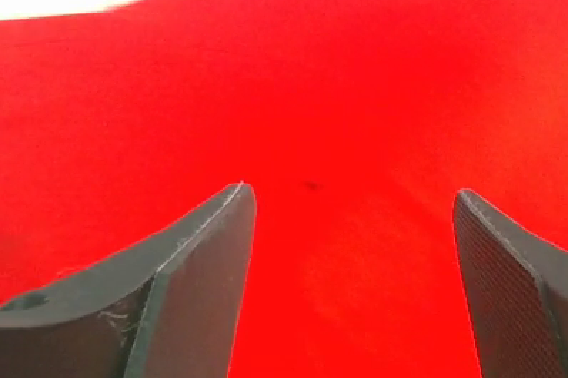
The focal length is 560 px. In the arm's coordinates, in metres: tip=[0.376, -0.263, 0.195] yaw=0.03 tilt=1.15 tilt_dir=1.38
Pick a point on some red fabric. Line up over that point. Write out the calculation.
Red fabric: at (494, 42)
Going straight down, the gripper lands at: (210, 228)
Error right in the image ~ 0.196 m
Error up in the image ~ 0.140 m
Image right, in the arm's axes = (cos(yaw), sin(yaw)) = (cos(0.03), sin(0.03)) = (1.000, 0.030)
Image up, in the arm's axes = (-sin(yaw), cos(yaw)) = (-0.030, 1.000)
Move = error right * image right + error up * image up = 0.196 * (1.000, 0.030) + 0.140 * (-0.030, 1.000) = (0.192, 0.146) m
New position = tip + move = (0.376, -0.263) + (0.192, 0.146) = (0.568, -0.117) m
Distance to move = sqrt(0.192**2 + 0.146**2) = 0.241 m
Lined up before the move (within 0.02 m)? 0.241 >= 0.02, so no
